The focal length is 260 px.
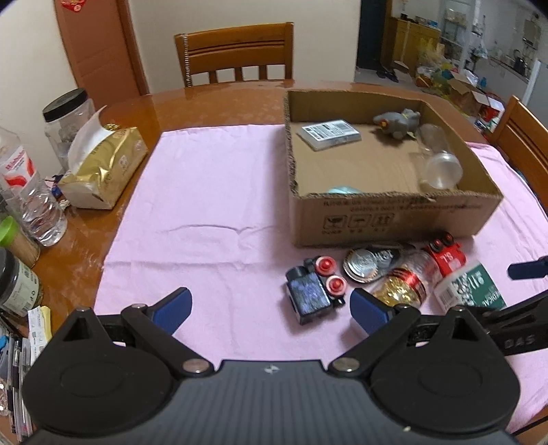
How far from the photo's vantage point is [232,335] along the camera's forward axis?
210 millimetres

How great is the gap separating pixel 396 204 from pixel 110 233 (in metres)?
0.330

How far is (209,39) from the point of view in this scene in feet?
2.068

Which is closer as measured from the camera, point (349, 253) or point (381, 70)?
point (349, 253)

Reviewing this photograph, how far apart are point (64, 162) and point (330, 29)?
6.556 feet

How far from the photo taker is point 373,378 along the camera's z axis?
0.052 meters

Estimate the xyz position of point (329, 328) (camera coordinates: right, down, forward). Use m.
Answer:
(0.052, 0.088, 0.211)

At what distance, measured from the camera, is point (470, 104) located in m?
2.034

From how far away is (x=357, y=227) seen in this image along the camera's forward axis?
0.766 ft

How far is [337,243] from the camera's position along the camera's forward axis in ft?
0.835

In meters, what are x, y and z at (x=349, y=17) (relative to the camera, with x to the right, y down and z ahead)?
(0.598, -1.617, 1.361)

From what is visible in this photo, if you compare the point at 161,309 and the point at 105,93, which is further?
the point at 105,93

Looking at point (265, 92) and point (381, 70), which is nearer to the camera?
point (265, 92)

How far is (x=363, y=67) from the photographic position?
289.5 cm

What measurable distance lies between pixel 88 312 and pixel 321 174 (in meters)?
0.286

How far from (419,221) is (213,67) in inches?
30.75

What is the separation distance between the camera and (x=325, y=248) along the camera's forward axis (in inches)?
10.24

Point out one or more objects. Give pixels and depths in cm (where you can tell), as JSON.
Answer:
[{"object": "clear plastic bottle", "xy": [441, 164]}, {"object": "flat rectangular grey packet", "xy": [328, 134], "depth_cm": 34.7}, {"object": "gold foil tissue pack", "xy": [106, 168], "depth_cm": 28.9}, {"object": "grey plush toy", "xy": [399, 122], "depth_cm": 32.7}, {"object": "shallow open cardboard box", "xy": [393, 219], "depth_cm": 22.4}, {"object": "dark blue toy car", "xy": [315, 291], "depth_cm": 20.5}]
